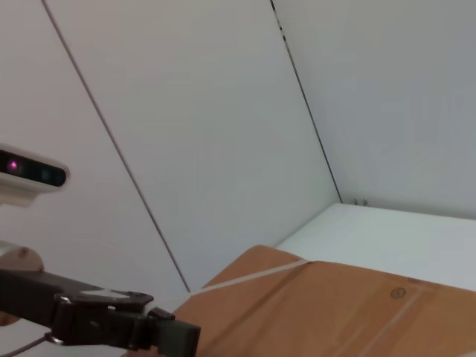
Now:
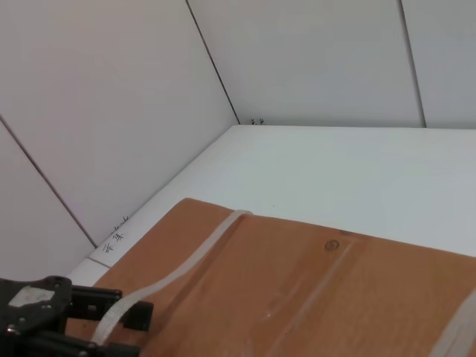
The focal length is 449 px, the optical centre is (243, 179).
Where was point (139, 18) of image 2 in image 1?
[258, 103]
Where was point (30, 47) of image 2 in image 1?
[166, 126]
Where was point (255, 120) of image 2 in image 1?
[358, 201]
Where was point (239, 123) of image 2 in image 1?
[341, 201]
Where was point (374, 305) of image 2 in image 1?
out of view
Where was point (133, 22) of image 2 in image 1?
[253, 106]
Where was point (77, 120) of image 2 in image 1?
[196, 189]
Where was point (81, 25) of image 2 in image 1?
[209, 108]
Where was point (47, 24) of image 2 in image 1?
[183, 107]
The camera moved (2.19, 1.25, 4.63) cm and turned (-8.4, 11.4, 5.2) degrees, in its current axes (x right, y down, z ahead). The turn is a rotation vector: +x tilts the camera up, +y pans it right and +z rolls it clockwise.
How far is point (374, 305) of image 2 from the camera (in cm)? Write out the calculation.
Match in image 1: out of view, so can't triangulate
Depth by eye: about 47.4 cm
